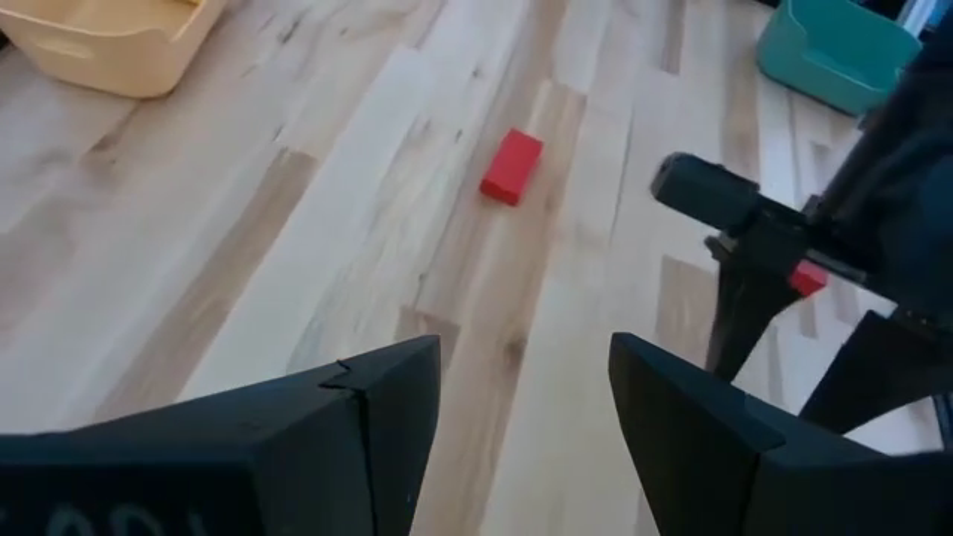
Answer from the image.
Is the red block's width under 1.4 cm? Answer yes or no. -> No.
